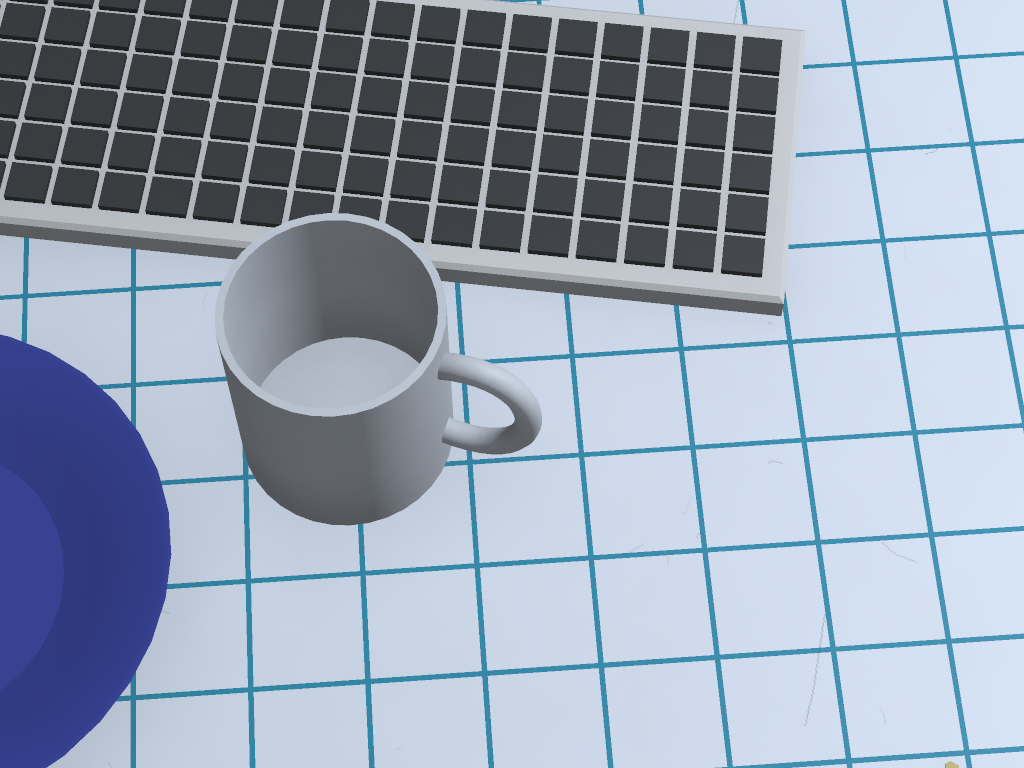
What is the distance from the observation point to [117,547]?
88.7cm

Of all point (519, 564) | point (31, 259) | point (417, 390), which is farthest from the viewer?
point (31, 259)

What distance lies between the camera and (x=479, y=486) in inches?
35.95

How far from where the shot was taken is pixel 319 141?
964mm

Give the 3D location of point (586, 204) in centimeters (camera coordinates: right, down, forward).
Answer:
(2.9, -7.1, 95.0)

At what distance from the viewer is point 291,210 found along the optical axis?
94.9 cm

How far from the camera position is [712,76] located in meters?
0.98

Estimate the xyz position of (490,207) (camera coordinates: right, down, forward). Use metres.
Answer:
(-0.009, -0.070, 0.952)

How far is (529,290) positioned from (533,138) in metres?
0.06

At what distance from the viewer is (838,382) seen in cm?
93.3

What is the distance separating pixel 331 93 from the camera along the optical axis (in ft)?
3.20

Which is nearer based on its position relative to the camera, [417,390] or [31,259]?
[417,390]

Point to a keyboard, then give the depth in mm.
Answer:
(414,136), 965 mm

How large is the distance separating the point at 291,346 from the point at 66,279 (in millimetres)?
99

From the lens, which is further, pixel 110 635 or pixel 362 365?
pixel 362 365

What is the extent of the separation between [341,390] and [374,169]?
94 millimetres

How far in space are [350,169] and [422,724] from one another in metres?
0.23

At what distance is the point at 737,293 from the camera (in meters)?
0.94
